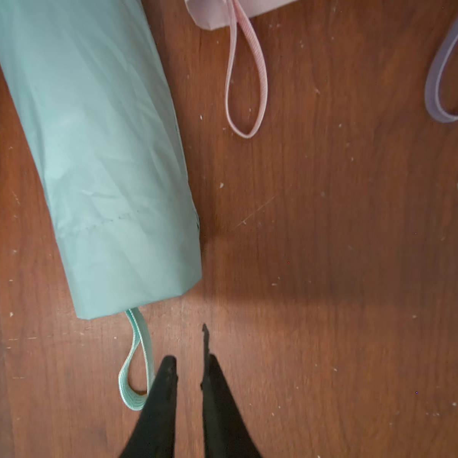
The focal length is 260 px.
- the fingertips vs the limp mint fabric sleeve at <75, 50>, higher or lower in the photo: lower
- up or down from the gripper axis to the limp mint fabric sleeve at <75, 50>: up
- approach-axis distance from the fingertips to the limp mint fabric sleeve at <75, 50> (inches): 2.5
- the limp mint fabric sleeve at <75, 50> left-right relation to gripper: left
